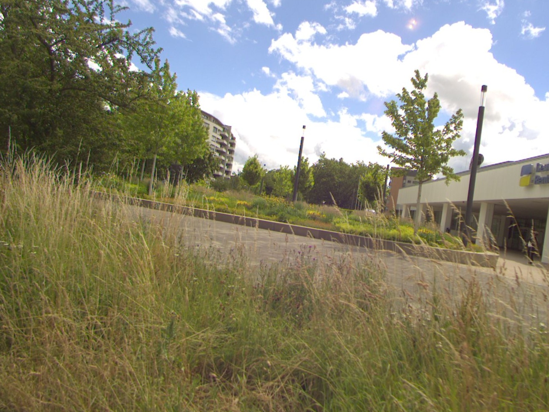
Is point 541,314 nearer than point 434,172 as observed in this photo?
Yes

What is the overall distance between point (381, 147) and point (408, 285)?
29.6ft

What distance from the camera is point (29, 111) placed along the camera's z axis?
10.3 metres

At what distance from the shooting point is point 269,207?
61.8 feet

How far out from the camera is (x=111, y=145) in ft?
38.8

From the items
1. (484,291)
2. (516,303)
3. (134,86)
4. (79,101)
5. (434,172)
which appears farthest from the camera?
(434,172)

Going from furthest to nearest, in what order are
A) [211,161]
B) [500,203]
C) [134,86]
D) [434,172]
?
1. [211,161]
2. [500,203]
3. [434,172]
4. [134,86]

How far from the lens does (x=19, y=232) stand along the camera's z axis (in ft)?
13.6

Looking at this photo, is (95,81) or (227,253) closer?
(227,253)

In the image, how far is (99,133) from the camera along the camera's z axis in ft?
43.4

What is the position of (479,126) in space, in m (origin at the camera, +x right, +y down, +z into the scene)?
(7.61, -2.83, 14.52)

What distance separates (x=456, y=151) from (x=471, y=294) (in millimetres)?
8605

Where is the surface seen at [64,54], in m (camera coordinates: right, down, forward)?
(-5.76, -4.03, 12.05)

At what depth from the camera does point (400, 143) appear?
1367 centimetres

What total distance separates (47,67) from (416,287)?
1137 cm

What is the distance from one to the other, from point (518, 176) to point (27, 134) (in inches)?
1018

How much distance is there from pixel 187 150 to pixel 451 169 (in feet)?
55.3

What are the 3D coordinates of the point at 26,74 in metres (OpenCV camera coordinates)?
(-5.73, -2.97, 10.26)

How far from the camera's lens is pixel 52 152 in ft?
39.2

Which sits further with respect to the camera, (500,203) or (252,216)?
(500,203)

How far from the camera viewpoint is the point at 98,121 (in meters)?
13.2

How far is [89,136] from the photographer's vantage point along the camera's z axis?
12.8 meters

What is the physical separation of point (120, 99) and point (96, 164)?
185 centimetres
